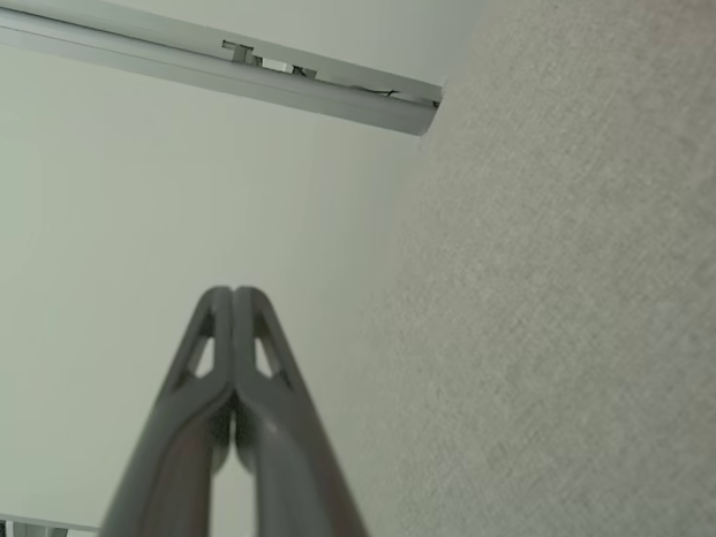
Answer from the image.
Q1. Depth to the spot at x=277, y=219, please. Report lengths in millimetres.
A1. ~766 millimetres

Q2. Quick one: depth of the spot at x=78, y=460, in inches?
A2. ~38.7 inches

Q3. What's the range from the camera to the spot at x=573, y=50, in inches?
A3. ~10.0 inches

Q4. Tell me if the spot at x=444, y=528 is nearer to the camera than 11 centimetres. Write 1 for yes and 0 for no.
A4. 0

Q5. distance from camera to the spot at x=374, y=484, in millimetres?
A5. ~342 millimetres

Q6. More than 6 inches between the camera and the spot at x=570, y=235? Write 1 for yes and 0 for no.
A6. 1

